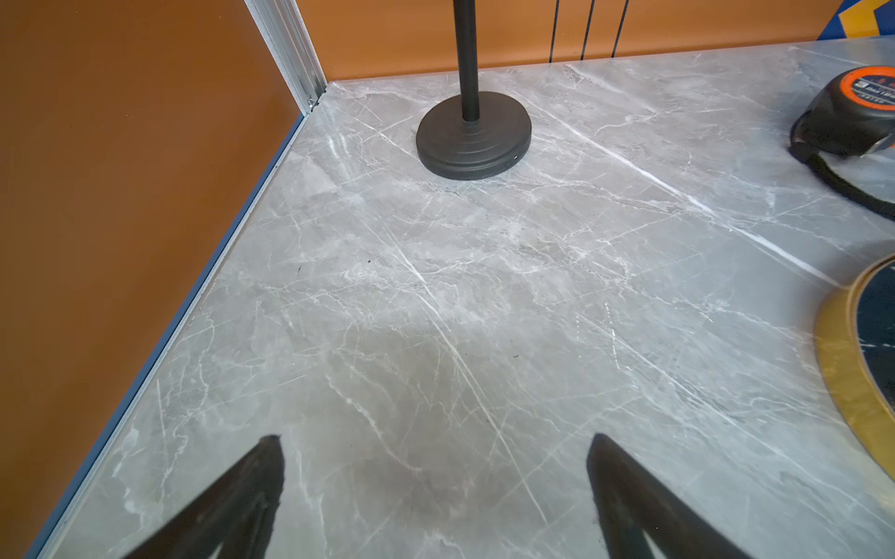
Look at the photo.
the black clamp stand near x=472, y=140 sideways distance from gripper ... Right by 31mm.
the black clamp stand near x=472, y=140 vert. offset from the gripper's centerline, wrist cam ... Up by 61mm.
